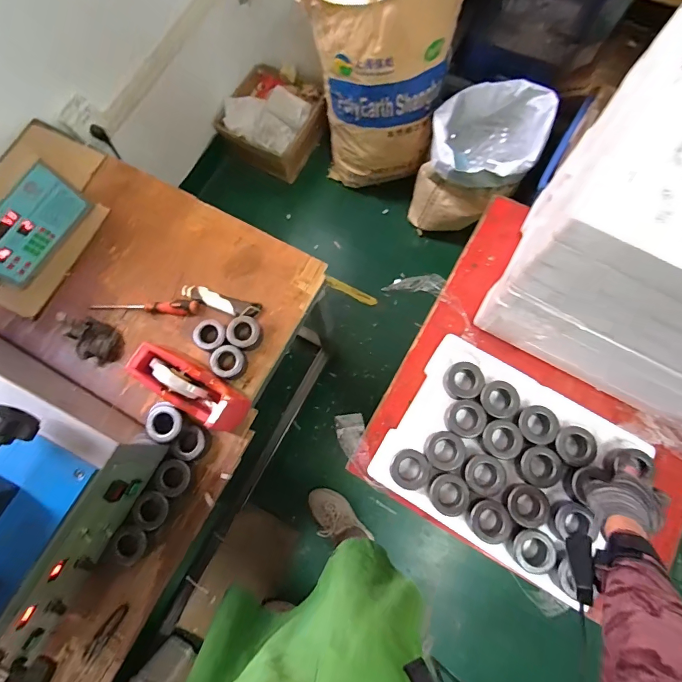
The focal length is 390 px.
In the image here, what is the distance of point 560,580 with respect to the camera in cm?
57.4

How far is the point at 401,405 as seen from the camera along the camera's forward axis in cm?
69.3

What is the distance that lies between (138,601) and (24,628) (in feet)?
0.498

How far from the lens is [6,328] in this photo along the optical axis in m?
0.776

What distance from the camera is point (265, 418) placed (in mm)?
1288

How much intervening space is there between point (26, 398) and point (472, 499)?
2.202 feet

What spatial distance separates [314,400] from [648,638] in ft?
3.551

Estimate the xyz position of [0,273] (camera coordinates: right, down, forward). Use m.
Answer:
(-0.643, -0.128, 0.745)

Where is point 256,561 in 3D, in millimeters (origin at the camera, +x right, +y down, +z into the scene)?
(-266, 695, 1249)

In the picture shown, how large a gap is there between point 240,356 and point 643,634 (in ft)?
2.074

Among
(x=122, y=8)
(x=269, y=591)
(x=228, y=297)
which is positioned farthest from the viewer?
(x=269, y=591)

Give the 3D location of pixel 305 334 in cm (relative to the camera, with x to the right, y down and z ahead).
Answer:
(-11.9, -2.1, 132.2)

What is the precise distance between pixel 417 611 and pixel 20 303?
3.012 ft

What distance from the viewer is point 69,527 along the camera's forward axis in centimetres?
54.2

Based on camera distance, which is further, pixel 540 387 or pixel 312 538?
pixel 312 538

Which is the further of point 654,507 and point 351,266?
point 351,266

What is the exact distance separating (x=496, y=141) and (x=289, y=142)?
2.329ft

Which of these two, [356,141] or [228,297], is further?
[356,141]

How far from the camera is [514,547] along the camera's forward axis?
1.934 feet

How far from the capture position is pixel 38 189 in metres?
0.724

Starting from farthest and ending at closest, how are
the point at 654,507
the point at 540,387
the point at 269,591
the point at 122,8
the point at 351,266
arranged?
the point at 351,266, the point at 269,591, the point at 122,8, the point at 540,387, the point at 654,507

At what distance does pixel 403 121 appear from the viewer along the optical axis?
4.004 feet

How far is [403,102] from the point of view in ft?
3.830
